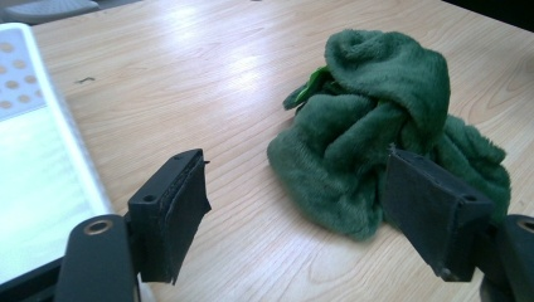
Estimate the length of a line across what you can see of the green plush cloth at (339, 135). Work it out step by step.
Real span ≈ 12.7 cm
Edge pixels: (269, 145), (460, 120)
Apparent span = √((460 - 269)² + (145 - 120)²) = 193 px
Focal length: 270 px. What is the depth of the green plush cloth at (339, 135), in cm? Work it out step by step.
Depth = focal length · real span / apparent span = 270 · 12.7 / 193 = 17.8 cm
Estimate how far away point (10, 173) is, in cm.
21.4
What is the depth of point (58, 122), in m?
0.15
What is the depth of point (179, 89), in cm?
28.8
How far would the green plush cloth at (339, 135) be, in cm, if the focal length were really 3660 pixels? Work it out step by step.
Depth = focal length · real span / apparent span = 3660 · 12.7 / 193 = 240.8 cm
